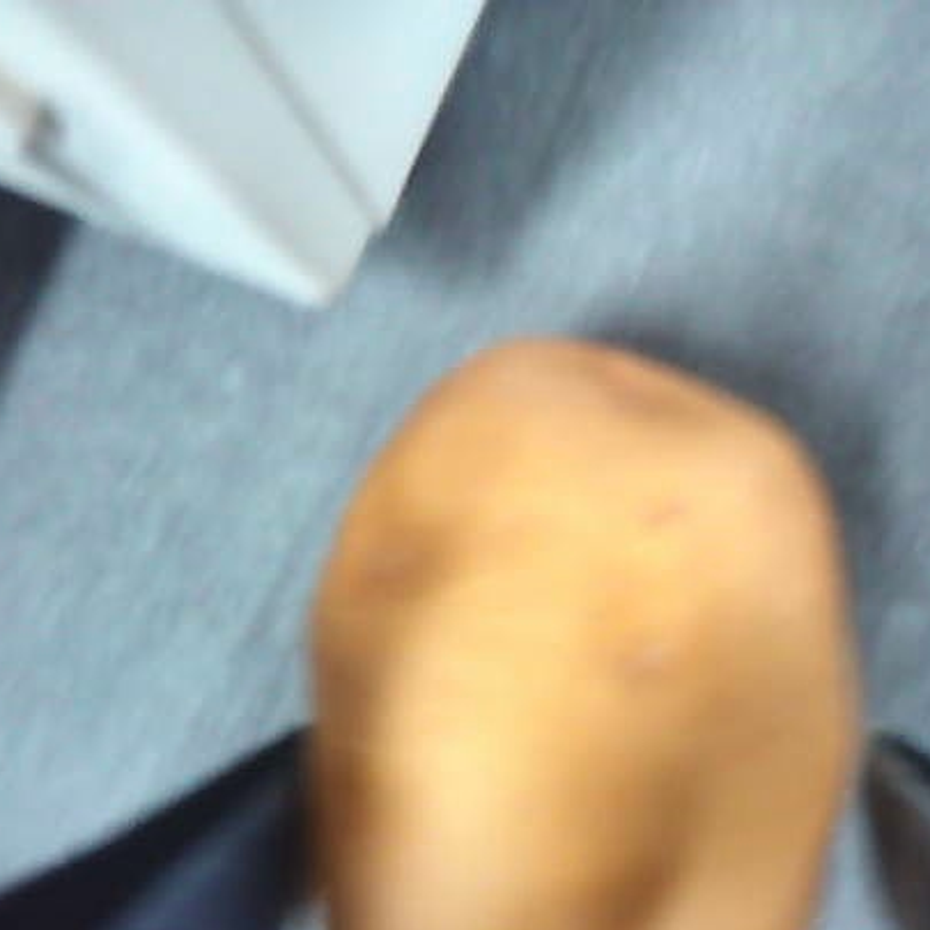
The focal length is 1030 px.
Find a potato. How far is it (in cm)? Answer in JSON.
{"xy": [584, 747], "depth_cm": 9.6}
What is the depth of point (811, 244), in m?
0.158
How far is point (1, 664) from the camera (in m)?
0.157
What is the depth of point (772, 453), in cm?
11.0
